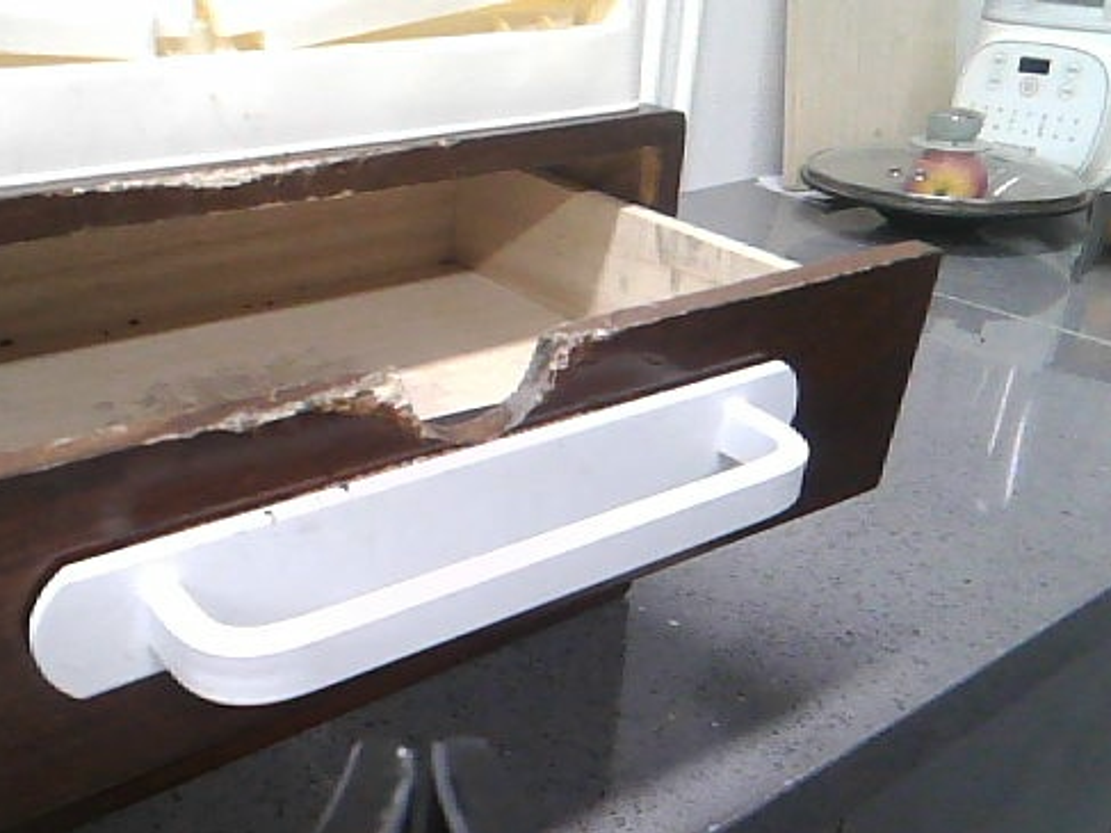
required jaw opening for the long white round-cornered handle ... 3.9cm
closest to lens, the drawer or the white cooker ... The drawer
the long white round-cornered handle estimated length ... 18.0cm
the long white round-cornered handle range from camera ... 25.0cm
